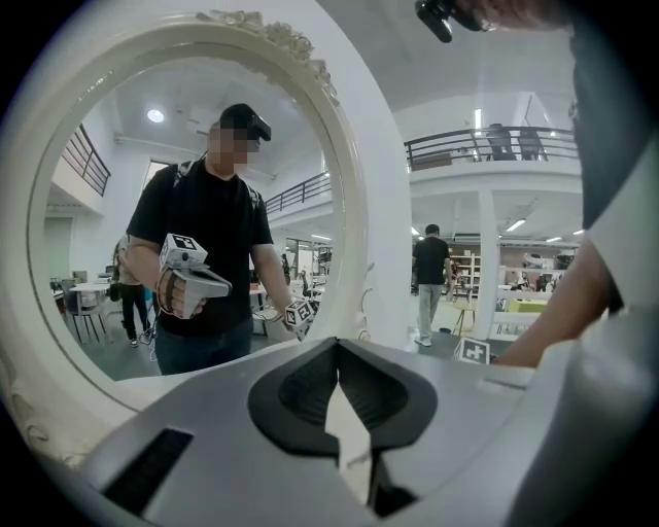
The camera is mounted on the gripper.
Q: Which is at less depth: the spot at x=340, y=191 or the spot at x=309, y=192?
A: the spot at x=340, y=191
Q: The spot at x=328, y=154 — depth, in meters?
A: 0.30 metres
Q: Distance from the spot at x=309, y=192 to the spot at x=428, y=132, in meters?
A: 3.63 metres
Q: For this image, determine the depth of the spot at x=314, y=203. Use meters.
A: 4.42 metres
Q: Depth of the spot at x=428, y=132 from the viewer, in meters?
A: 2.23 metres
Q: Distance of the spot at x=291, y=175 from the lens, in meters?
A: 5.06 metres
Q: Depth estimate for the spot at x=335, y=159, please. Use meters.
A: 0.30 metres
